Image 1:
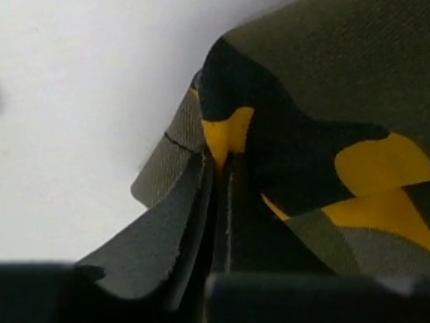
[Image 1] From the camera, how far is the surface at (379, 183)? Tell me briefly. 140 millimetres.
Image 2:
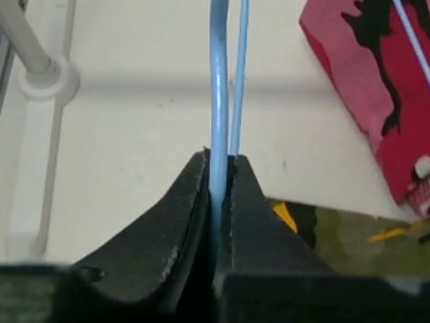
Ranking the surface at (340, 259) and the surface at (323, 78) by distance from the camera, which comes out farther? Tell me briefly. The surface at (323, 78).
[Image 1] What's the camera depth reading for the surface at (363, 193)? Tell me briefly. Looks like 141 millimetres.
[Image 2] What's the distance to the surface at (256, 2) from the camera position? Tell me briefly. Looks like 652 millimetres.
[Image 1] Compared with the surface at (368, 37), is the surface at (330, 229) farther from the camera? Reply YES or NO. YES
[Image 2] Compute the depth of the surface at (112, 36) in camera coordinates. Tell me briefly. About 645 millimetres from the camera.
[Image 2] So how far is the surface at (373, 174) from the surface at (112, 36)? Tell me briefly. My estimate is 320 millimetres.
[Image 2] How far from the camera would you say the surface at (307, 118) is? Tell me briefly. Roughly 598 millimetres.
